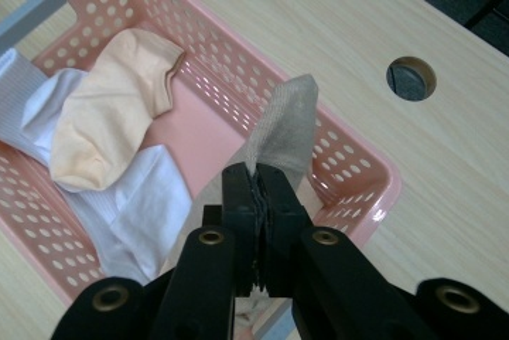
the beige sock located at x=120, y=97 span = 17.0 centimeters.
